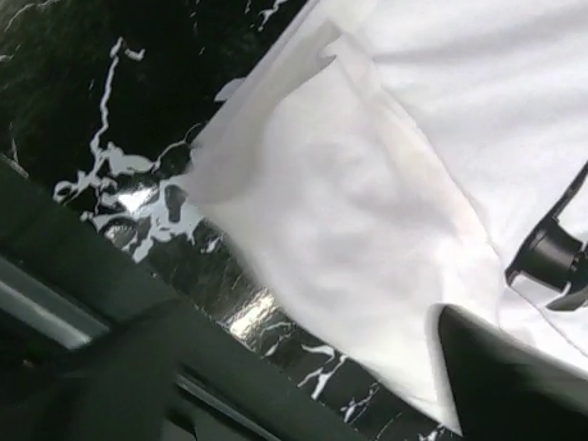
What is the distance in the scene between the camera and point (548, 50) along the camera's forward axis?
0.857ft

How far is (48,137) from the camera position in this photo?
0.198 meters

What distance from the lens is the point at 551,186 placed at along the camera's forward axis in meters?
0.297

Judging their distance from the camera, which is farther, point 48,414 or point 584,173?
point 584,173

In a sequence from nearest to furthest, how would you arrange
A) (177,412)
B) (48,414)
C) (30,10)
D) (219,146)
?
(48,414)
(30,10)
(219,146)
(177,412)

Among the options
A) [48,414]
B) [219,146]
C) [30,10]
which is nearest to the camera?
[48,414]

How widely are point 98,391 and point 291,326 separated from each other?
0.189m

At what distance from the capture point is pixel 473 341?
108 mm

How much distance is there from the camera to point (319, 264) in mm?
246

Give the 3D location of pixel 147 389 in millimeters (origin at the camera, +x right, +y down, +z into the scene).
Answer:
(-33, 38, 112)

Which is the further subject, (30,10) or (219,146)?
(219,146)

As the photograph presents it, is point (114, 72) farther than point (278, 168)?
No

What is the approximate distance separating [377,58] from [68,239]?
158mm

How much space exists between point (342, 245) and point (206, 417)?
123 millimetres

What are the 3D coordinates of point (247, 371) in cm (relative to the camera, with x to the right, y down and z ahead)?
(-2.5, 8.3, 27.3)

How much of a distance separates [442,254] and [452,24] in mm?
117

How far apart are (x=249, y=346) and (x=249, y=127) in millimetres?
117

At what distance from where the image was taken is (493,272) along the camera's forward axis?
294 millimetres

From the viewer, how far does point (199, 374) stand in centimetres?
26.7

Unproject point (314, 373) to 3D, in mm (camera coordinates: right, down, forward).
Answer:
(12, 90, 288)

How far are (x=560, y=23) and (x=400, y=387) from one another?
0.225 metres

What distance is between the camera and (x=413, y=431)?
1.111 feet

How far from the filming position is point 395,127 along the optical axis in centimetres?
24.4
